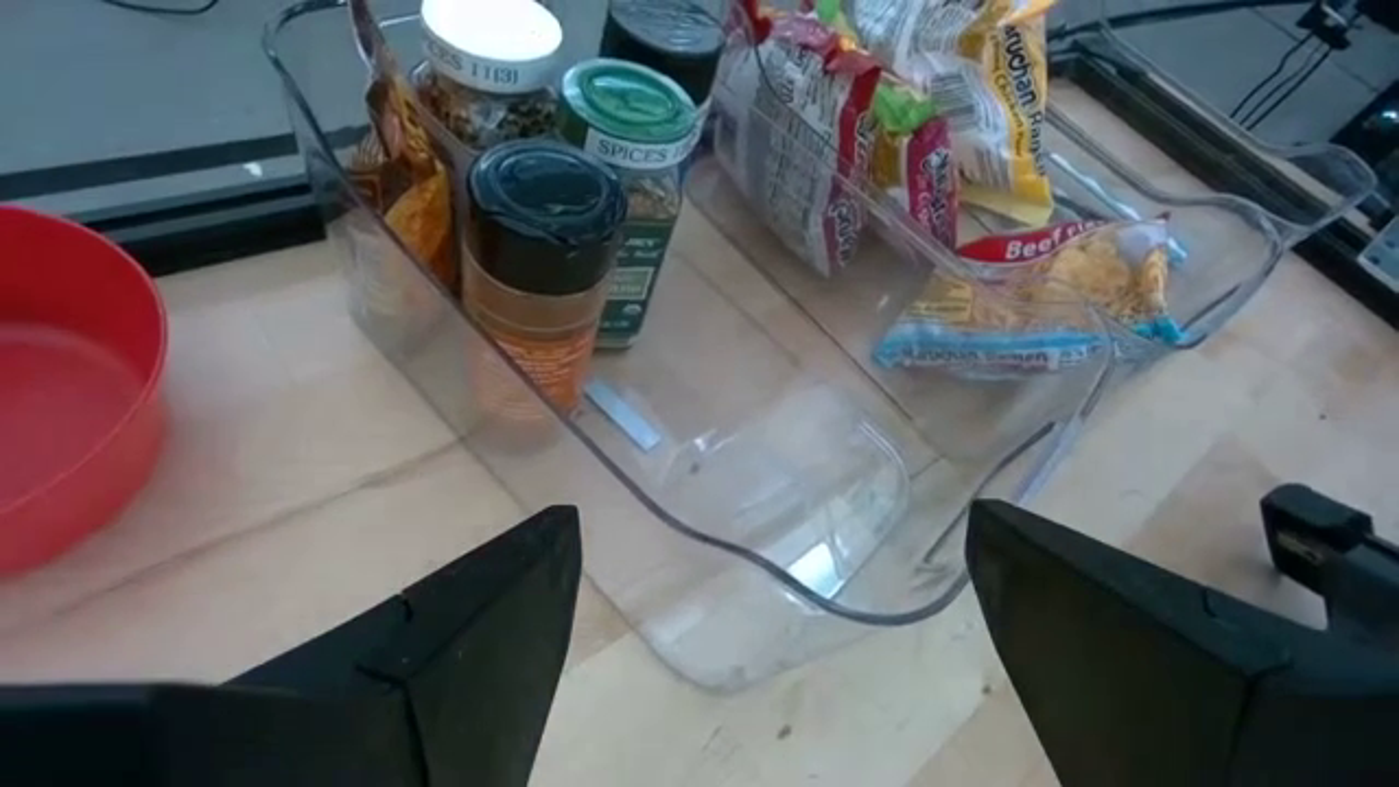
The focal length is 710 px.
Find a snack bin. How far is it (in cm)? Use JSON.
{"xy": [770, 468], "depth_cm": 29.9}
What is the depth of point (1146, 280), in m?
0.283
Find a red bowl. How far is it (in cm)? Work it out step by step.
Location: (79, 298)
Edge pixels: (83, 228), (83, 538)
Apparent size = 538 - 228 = 310 px
Real size: about 9.4 cm
Depth = focal length * real size / apparent size = 710 * 9.4 / 310 = 21.5 cm
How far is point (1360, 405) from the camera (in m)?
0.463
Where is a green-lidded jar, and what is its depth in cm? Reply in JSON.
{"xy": [628, 119], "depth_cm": 22.1}
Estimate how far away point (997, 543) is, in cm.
9.7
